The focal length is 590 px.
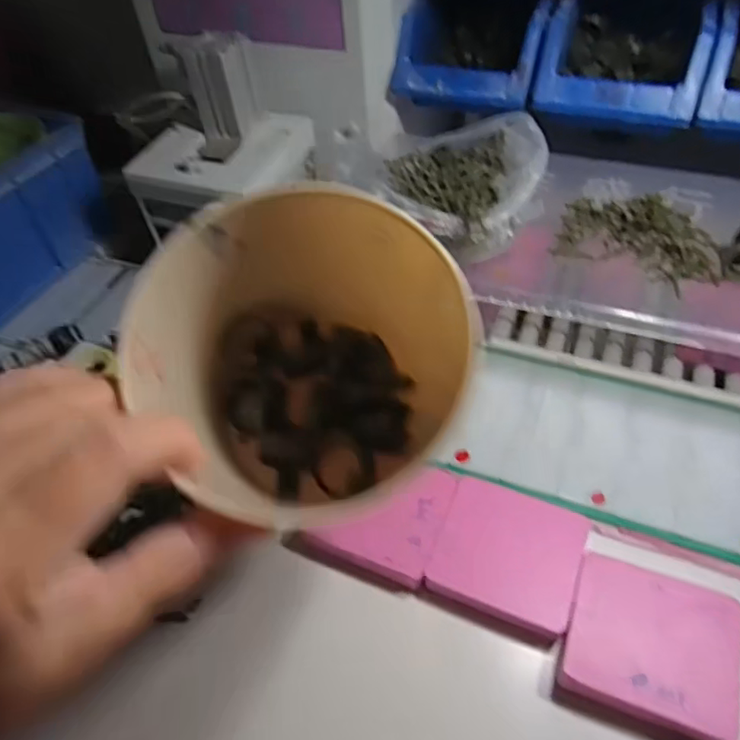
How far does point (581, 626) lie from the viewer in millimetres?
344

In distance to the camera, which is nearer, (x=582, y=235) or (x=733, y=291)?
(x=582, y=235)

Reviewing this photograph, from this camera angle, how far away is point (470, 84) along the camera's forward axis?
519 millimetres

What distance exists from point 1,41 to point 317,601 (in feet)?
3.217

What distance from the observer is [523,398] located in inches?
18.33

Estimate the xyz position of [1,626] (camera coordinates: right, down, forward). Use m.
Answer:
(-0.087, 0.061, 0.141)

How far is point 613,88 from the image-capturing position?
1.570 ft

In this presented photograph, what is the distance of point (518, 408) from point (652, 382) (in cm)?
11.4

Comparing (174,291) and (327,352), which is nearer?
(174,291)

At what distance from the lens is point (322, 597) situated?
0.384m

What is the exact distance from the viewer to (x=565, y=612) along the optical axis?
0.349m

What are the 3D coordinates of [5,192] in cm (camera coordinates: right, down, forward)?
(-32.6, -15.8, 53.0)

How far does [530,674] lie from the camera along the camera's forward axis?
350 mm

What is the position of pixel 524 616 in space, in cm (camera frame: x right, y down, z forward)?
(9.1, 14.6, 35.2)

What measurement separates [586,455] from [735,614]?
0.132m

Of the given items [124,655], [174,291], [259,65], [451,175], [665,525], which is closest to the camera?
[174,291]

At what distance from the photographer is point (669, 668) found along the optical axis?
1.070 feet

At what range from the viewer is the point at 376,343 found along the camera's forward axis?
28.5cm

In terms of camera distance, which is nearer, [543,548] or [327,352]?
[327,352]

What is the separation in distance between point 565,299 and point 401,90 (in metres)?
0.270

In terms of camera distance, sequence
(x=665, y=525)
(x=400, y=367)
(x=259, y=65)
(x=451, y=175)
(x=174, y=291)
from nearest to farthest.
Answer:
(x=174, y=291) < (x=400, y=367) < (x=665, y=525) < (x=451, y=175) < (x=259, y=65)

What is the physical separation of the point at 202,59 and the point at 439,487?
402 mm

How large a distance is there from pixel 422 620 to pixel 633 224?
302 mm
